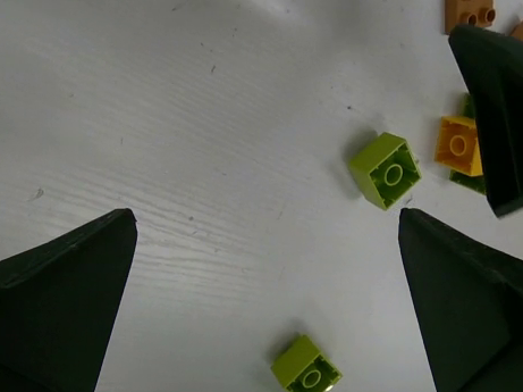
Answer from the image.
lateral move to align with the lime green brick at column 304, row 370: 0.021 m to the right
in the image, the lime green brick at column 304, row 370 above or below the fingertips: below
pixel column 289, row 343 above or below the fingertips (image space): below
